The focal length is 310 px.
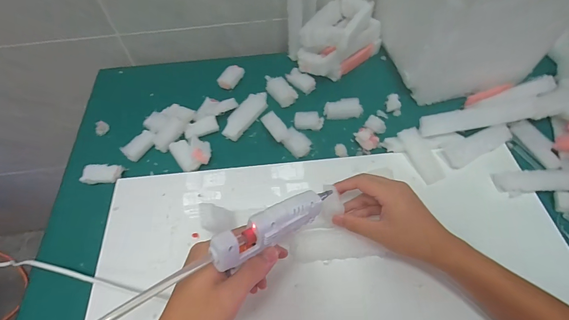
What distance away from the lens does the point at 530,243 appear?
401mm

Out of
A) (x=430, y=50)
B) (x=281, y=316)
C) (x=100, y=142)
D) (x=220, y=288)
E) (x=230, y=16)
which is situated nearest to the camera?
(x=220, y=288)

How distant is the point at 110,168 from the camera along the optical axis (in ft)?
1.543

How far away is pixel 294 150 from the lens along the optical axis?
47.8 cm

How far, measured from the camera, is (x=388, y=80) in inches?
21.89

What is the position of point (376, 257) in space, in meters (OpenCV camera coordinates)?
(0.116, 0.122, 0.384)

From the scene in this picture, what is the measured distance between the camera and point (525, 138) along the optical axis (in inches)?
18.98

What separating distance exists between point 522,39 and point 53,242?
0.740m

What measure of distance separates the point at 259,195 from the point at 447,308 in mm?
271

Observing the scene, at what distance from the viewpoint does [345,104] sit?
1.723 feet

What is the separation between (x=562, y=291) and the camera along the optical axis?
0.373 metres

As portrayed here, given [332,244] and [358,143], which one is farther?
[358,143]

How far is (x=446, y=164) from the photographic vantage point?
0.455 m

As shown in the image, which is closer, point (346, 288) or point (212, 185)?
point (346, 288)

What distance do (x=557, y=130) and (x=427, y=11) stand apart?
295 mm

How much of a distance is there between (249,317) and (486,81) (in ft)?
1.706

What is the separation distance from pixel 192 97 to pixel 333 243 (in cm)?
36.2

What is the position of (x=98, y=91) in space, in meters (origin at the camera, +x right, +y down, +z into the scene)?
(-0.348, -0.128, 0.571)

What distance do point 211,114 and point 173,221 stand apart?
191 millimetres

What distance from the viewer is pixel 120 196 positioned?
1.456 feet

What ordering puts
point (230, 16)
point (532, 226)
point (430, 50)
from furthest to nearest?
point (230, 16) → point (430, 50) → point (532, 226)

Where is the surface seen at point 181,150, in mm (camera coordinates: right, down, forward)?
(-163, -16, 483)

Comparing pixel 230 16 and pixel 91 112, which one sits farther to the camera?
pixel 230 16
